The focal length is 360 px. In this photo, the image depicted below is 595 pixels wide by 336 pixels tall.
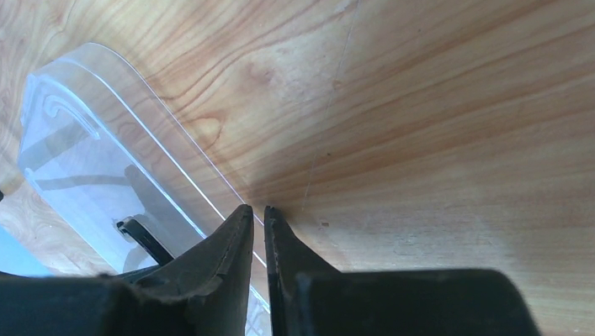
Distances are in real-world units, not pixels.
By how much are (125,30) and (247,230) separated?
0.273 ft

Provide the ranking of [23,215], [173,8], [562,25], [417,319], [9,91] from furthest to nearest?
[23,215] → [9,91] → [173,8] → [562,25] → [417,319]

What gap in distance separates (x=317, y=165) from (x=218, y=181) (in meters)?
0.06

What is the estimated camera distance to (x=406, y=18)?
7.7 cm

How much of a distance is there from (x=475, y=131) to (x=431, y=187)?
22 mm

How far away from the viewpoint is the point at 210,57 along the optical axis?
0.11 metres

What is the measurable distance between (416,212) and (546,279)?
37mm

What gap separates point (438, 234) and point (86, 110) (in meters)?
0.17

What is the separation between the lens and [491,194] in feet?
0.31

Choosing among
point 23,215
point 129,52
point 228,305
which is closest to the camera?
point 228,305

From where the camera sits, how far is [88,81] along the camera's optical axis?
0.511 ft

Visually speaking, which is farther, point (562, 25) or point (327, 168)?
point (327, 168)

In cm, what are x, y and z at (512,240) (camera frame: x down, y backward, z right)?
(1.9, -9.9, 5.7)

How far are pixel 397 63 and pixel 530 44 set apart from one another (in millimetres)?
25

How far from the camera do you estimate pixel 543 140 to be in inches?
3.12

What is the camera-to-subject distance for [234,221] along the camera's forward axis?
121mm

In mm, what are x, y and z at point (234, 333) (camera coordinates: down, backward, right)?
(45, -96, -17)

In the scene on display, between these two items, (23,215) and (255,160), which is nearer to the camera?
(255,160)

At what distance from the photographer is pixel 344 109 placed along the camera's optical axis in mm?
100

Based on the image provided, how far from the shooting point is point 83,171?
0.741 feet

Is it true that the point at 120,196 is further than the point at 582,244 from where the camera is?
Yes

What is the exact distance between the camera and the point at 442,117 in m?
0.09

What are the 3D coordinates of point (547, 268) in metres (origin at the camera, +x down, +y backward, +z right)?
(0.027, -0.099, 0.066)
